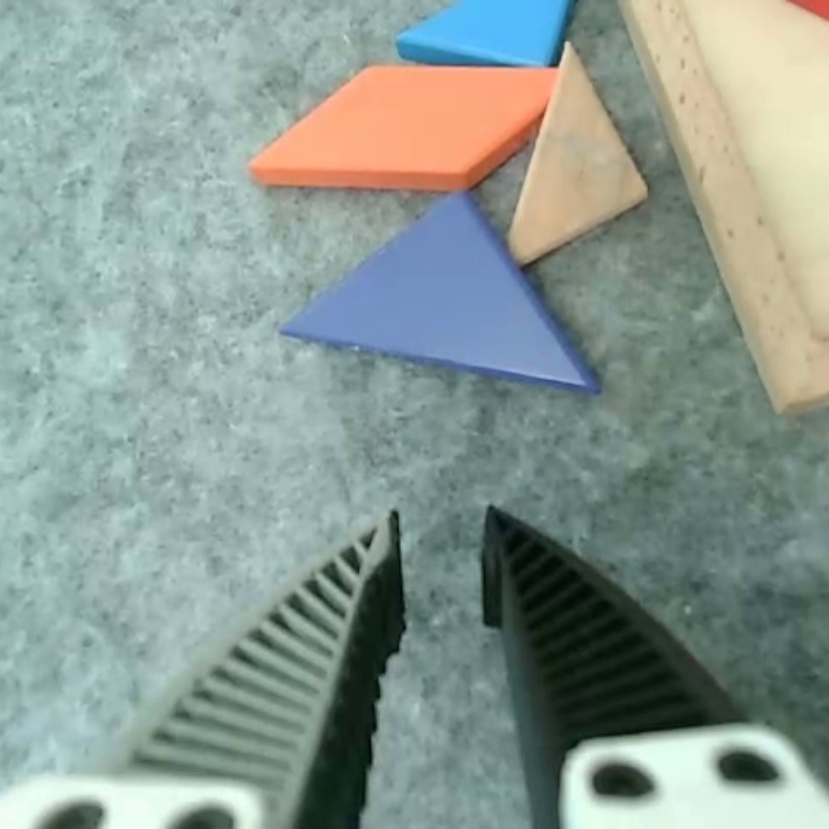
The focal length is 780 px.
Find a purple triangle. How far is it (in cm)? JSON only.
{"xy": [439, 303], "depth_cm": 15.5}
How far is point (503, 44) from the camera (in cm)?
17.1
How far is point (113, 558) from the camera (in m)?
0.165
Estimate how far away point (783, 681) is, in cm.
13.9
